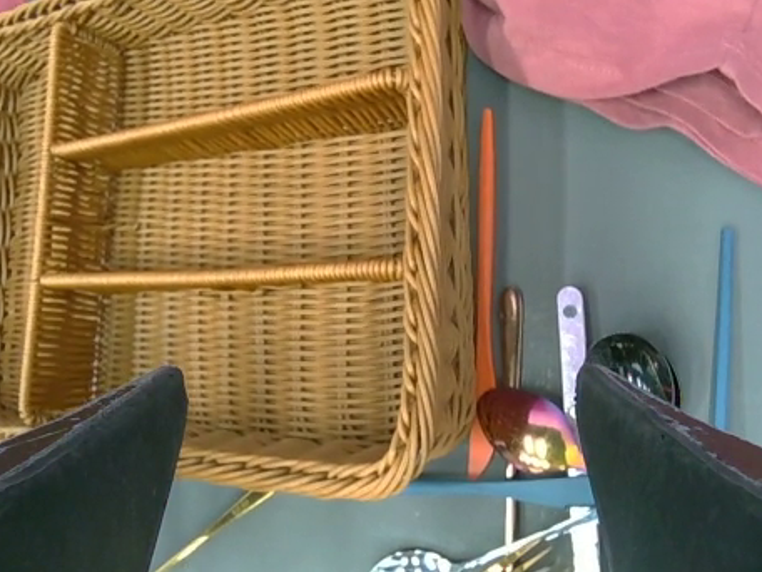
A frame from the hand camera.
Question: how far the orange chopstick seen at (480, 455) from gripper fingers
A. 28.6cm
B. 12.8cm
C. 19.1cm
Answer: C

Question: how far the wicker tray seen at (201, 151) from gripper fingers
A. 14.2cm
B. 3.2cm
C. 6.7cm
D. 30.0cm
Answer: D

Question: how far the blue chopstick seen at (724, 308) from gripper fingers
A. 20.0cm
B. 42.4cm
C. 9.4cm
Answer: A

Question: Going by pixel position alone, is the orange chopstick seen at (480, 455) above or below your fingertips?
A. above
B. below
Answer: B

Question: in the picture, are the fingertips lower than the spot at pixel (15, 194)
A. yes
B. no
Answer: A

